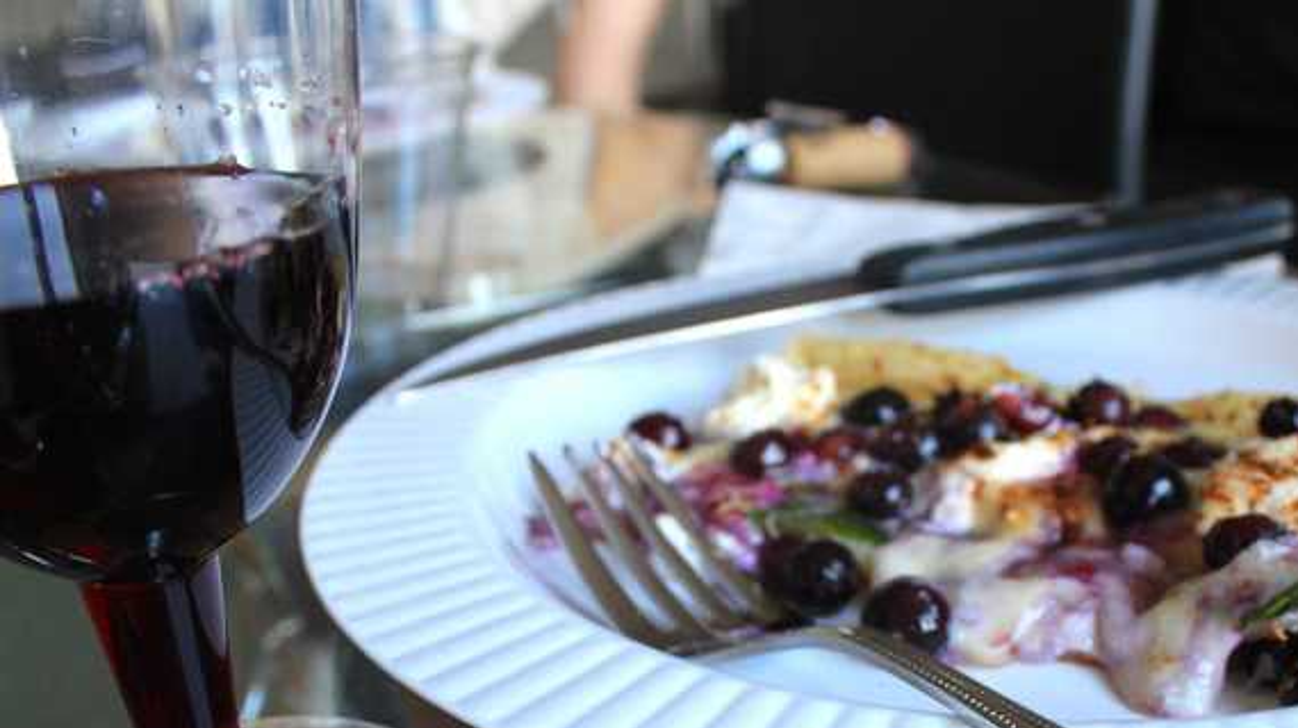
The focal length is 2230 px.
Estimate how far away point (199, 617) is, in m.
0.319
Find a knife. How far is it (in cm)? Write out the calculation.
Location: (959, 274)
Endpoints: (420, 383), (1294, 212)
Span in pixels = sqrt((1294 - 420)^2 + (383 - 212)^2) = 891 px
Actual span: about 19.6 cm
Distance = focal length * actual span / span in pixels = 2230 * 19.6 / 891 = 49.1 cm
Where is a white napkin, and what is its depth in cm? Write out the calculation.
Location: (848, 230)
Endpoints: (711, 230), (1276, 258)
Span in pixels = sqrt((1276 - 711)^2 + (258 - 230)^2) = 566 px
Actual span: about 14.8 cm
Distance = focal length * actual span / span in pixels = 2230 * 14.8 / 566 = 58.3 cm
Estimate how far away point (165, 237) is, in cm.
29.5
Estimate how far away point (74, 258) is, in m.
0.288
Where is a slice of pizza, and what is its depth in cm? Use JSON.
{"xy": [1091, 508], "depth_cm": 42.1}
